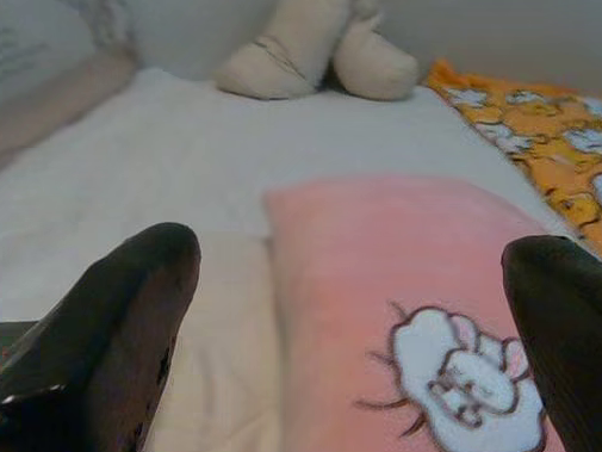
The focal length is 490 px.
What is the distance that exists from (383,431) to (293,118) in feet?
2.615

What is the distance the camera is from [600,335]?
7.1 centimetres

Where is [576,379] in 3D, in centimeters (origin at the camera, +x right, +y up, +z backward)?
(4.3, -2.4, -7.6)

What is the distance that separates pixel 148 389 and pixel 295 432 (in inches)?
6.69

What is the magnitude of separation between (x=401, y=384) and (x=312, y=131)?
2.312 feet

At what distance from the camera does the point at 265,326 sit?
0.426 metres

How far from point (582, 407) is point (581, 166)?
81.8cm

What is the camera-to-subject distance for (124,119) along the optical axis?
0.907m

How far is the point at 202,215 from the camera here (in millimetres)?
602

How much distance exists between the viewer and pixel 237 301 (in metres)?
0.452

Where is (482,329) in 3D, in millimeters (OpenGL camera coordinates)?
(96, -55, -259)

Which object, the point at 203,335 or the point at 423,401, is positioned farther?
the point at 203,335

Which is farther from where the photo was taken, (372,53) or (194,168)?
(372,53)

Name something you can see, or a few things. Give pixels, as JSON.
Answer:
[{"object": "cream plush toy", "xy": [314, 30]}]

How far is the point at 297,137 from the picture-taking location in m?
0.859

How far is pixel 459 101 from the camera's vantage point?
1088mm

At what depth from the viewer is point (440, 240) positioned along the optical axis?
333 millimetres

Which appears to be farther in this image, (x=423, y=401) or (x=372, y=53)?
(x=372, y=53)
